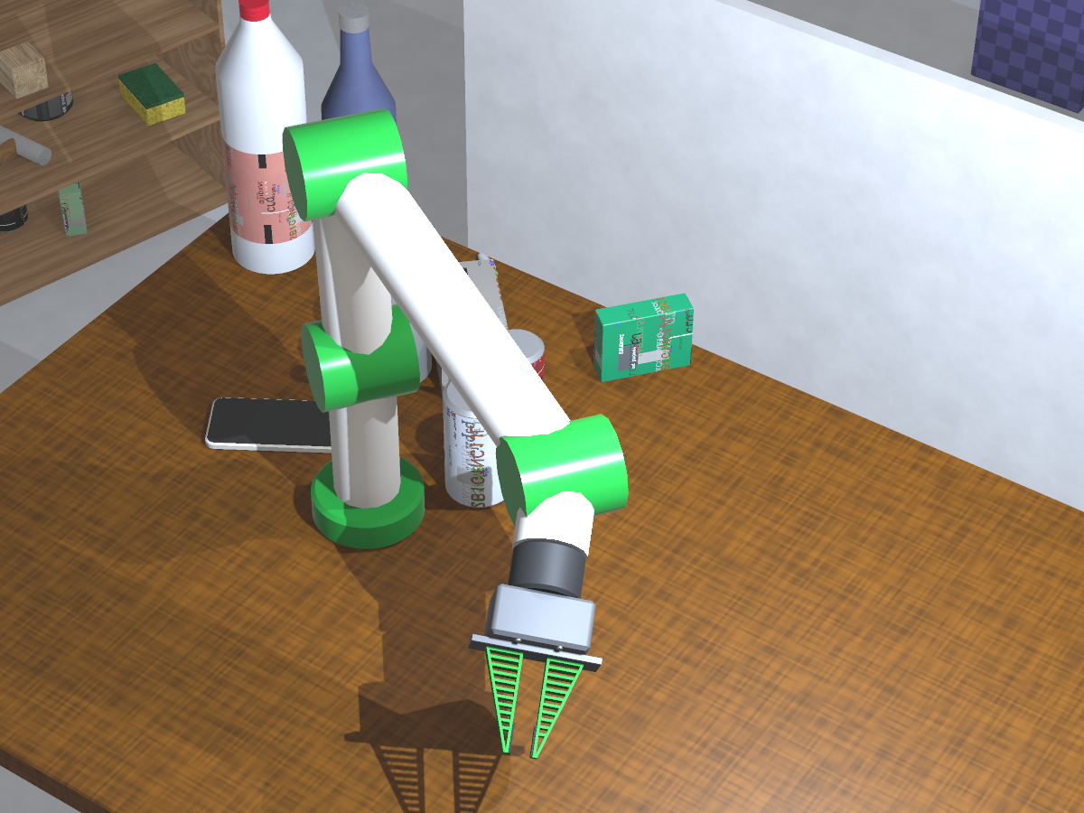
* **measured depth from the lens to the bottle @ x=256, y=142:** 8.7 feet.
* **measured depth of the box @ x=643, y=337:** 8.5 feet.
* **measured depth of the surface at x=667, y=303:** 8.5 feet.
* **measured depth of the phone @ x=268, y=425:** 8.4 feet.
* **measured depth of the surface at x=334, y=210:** 7.3 feet.
